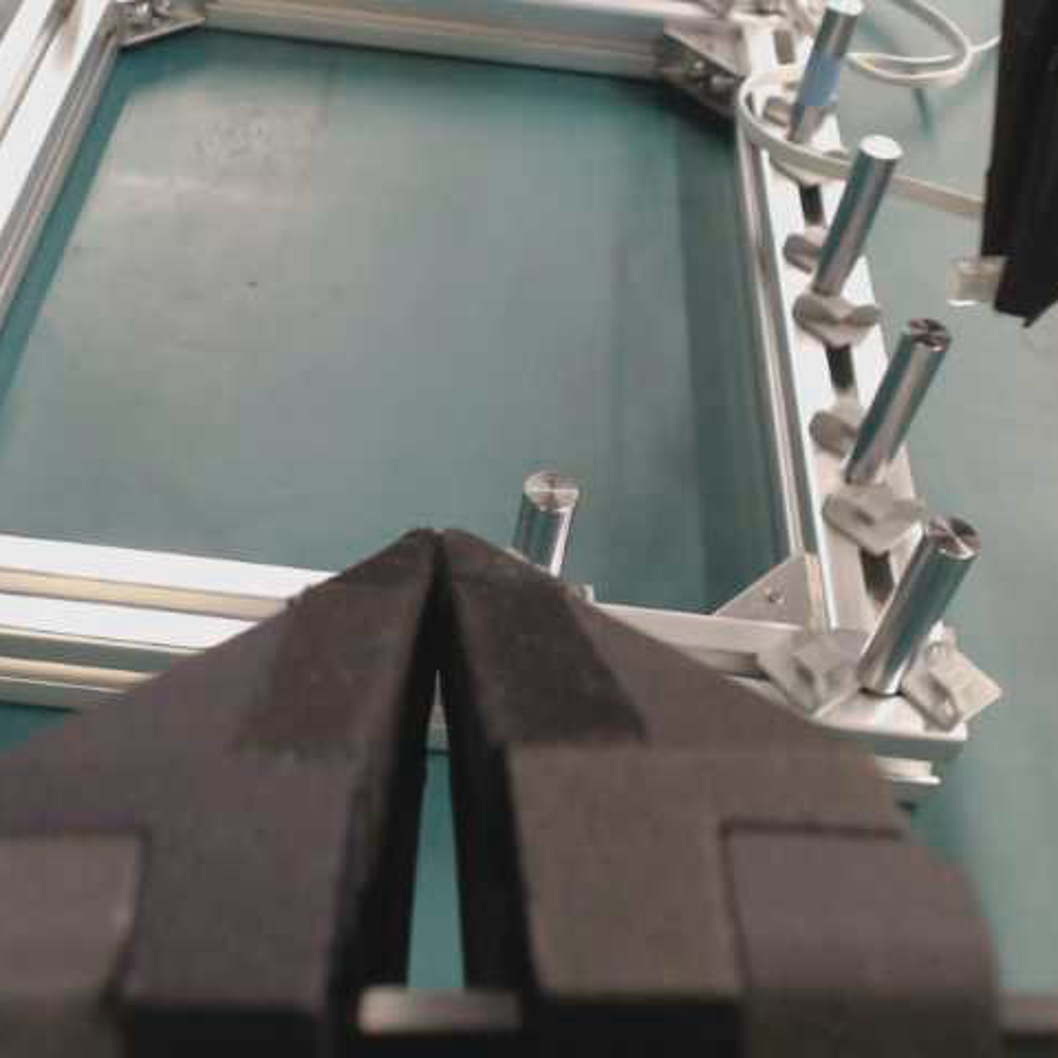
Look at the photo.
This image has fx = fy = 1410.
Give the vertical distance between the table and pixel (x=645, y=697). ~0.240 m
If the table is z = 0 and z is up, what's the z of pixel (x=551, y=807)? ~0.246 m
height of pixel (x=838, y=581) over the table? ~0.026 m
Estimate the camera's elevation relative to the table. ~0.302 m
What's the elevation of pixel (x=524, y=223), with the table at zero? ~0.000 m
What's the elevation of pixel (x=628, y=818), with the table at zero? ~0.246 m
